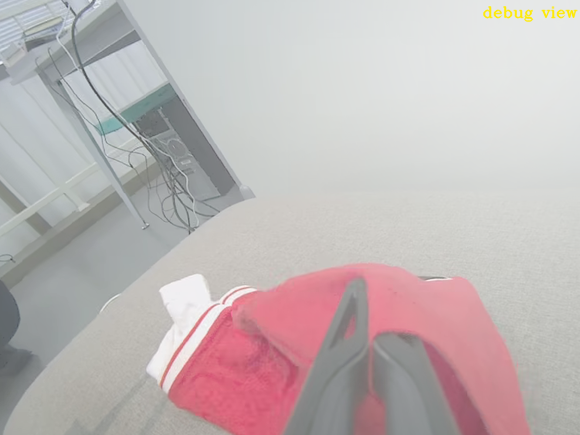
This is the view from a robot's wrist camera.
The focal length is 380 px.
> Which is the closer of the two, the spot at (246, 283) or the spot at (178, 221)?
The spot at (246, 283) sits closer.
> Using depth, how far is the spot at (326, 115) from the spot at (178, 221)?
About 140.9 cm.
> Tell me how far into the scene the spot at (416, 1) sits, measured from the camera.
It's 58.0 cm away.
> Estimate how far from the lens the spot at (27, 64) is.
157.1 cm from the camera.
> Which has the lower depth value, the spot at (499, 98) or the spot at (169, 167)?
That would be the spot at (499, 98).
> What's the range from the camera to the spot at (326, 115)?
83.8 cm or so.
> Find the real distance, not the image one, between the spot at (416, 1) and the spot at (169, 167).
147.6 cm
